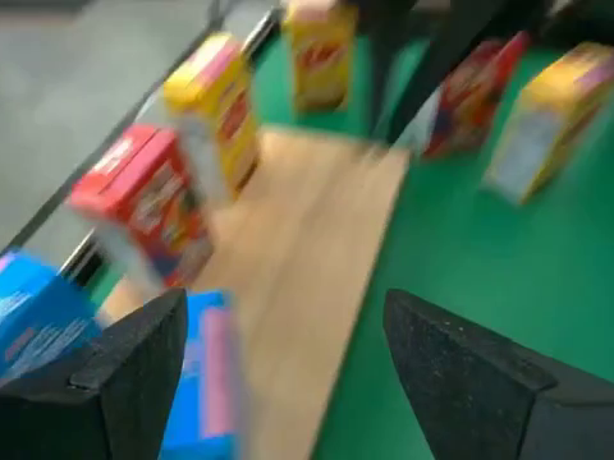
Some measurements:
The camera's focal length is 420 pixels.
How far must I push the gripper forward so the fingertips line up with the yellow carton at column 207, row 88?
233 mm
How far must I push the gripper forward so the fingertips line up with the blue cereal box at column 19, row 320?
79 mm
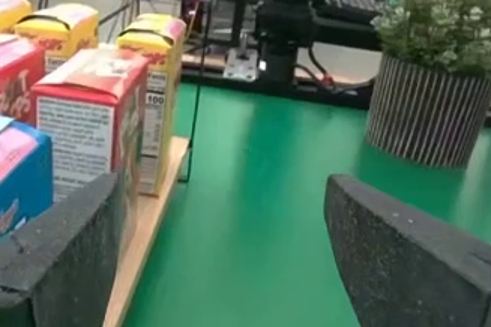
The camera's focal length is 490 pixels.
How far must I push the gripper forward so the fingertips line up with the yellow carton at column 152, row 36?
230 mm
